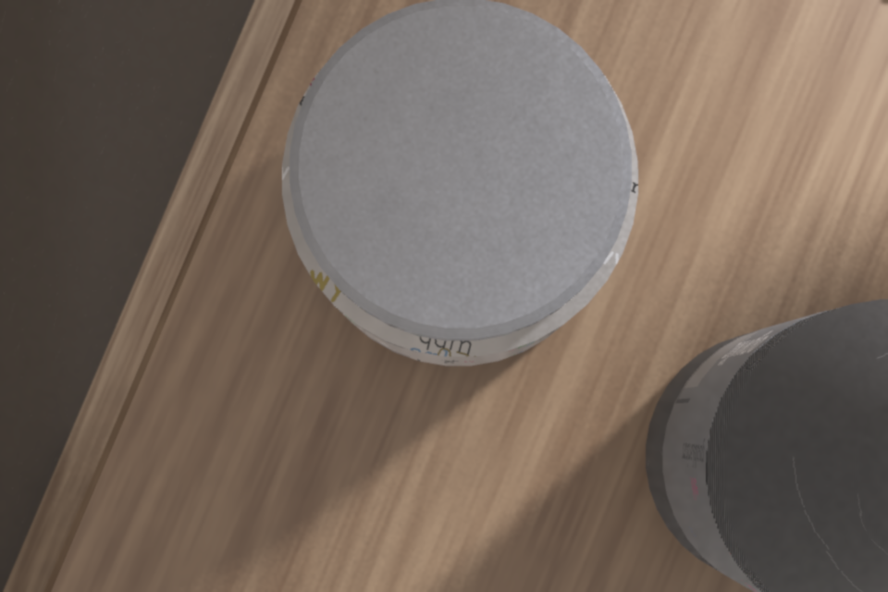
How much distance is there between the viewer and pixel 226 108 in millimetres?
1444

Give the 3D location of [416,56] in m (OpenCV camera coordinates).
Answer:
(-0.005, -0.047, 0.394)

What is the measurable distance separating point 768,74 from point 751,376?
16.0 centimetres

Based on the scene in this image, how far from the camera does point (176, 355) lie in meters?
0.488

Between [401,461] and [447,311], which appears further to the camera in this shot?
[401,461]

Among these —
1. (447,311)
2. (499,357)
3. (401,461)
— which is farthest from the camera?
(401,461)

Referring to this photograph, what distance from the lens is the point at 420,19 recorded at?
1.295 feet

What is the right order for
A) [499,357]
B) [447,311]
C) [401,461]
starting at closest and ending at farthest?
1. [447,311]
2. [499,357]
3. [401,461]

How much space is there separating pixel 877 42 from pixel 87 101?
0.658 m

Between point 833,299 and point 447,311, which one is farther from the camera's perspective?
point 833,299

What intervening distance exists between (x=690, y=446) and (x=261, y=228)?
0.456 feet

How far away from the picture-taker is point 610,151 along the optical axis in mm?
393

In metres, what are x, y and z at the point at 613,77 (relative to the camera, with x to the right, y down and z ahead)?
(0.041, -0.053, 0.492)

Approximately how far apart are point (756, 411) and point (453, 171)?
0.277 feet

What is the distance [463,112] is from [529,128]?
1.3cm

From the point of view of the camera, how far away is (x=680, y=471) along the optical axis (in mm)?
412

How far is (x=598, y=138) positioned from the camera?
1.290 feet

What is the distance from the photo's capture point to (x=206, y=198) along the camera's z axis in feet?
4.723

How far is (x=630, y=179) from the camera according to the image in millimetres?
394

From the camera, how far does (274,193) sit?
1.609 feet

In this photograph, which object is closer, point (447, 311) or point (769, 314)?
point (447, 311)

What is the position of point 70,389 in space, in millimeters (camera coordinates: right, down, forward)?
(-252, 63, 1364)

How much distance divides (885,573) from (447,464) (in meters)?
0.186
